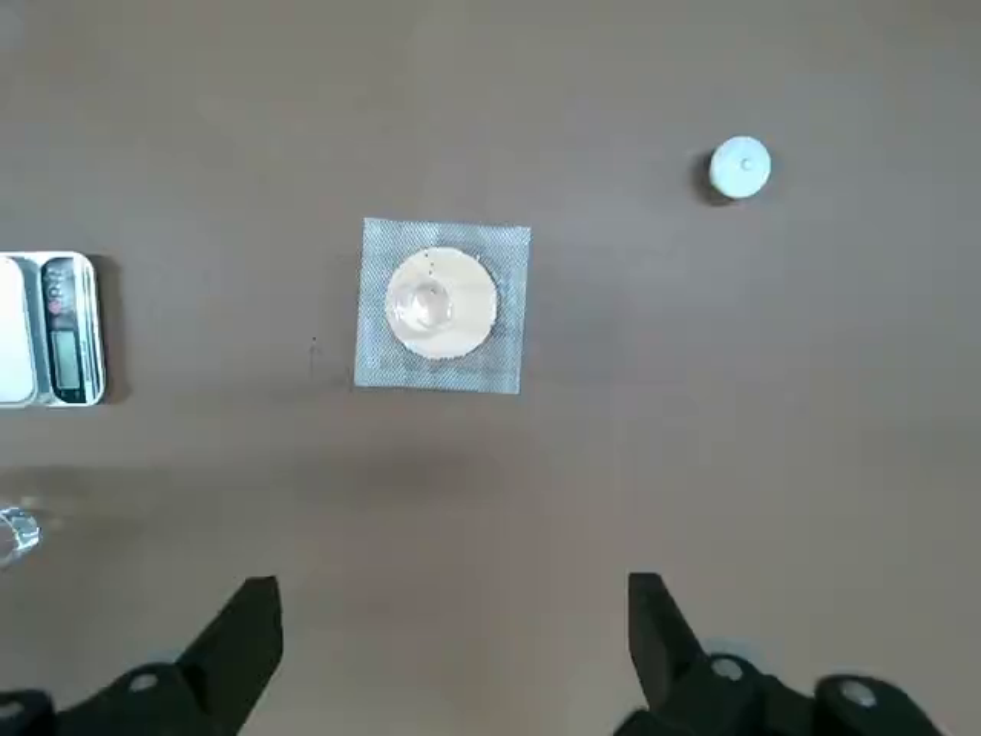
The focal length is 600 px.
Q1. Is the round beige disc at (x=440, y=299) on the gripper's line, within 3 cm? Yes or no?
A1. No.

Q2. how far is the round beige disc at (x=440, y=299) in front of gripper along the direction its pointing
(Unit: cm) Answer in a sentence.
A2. Looking down the gripper's axis, the fingertips are behind the round beige disc at (x=440, y=299) by 29.2 cm.

